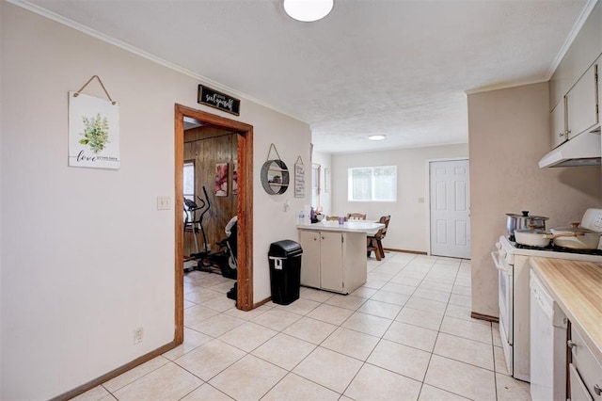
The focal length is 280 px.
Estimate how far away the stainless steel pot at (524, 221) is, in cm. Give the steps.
Edge pixels: (505, 225), (548, 218)
Actual size ≈ 35.4 cm
Apparent size = sqrt((548 - 505)^2 + (225 - 218)^2) = 44 px
Depth = focal length * actual size / apparent size = 280 * 35.4 / 44 = 225.3 cm
